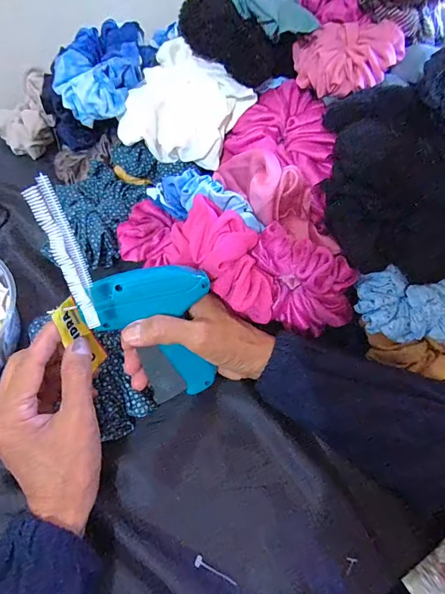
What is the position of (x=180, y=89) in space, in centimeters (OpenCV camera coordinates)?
(-4.4, -21.6, 39.4)

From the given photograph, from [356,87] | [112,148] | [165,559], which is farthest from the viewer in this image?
[112,148]

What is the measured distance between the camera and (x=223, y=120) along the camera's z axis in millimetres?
388

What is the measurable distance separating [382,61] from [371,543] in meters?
0.42

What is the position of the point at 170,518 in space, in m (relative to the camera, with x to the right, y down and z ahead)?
(-0.041, 0.172, 0.294)

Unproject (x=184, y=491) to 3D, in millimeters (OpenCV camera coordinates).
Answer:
(-31, 158, 307)

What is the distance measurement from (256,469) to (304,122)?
332 mm

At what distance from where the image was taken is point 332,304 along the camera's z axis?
34.4 cm

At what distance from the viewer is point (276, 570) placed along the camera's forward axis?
0.28m

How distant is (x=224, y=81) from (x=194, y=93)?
0.03m

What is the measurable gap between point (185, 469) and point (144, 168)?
0.32 metres

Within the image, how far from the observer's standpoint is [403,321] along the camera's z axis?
0.31 m

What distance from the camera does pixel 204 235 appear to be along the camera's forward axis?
1.031ft

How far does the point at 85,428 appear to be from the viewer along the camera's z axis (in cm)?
26.3

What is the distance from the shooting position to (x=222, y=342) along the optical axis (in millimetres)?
294

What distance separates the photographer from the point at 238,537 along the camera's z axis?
292 mm

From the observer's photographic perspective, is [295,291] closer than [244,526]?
No

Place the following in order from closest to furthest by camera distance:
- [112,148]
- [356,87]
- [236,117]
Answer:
[356,87] < [236,117] < [112,148]

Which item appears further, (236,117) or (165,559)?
(236,117)

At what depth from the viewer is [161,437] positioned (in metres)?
0.33

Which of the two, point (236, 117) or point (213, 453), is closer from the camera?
point (213, 453)

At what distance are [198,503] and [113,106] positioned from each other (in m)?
0.40

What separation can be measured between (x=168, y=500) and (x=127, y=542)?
4.0 cm
